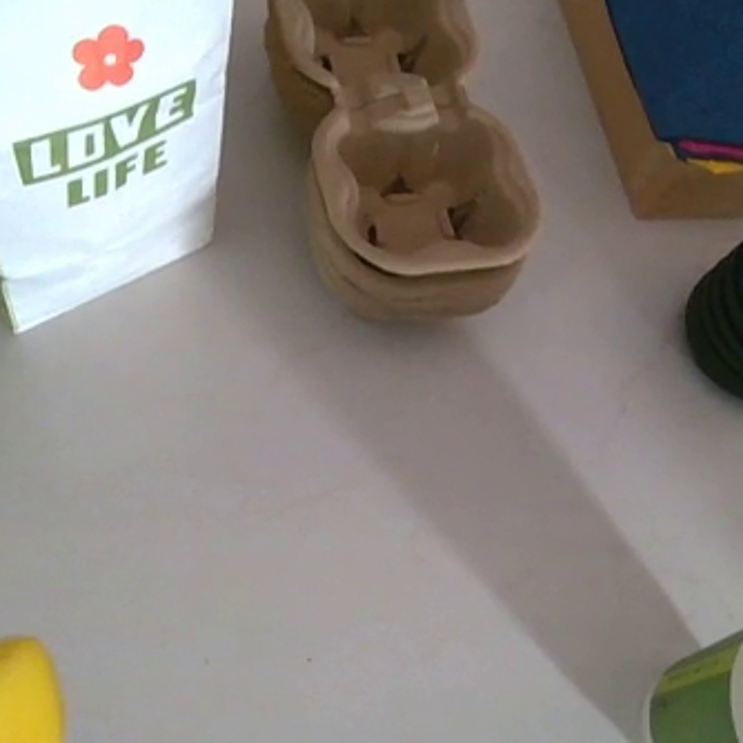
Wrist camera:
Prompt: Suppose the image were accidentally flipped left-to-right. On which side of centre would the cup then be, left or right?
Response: left

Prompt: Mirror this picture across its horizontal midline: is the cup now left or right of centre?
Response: right

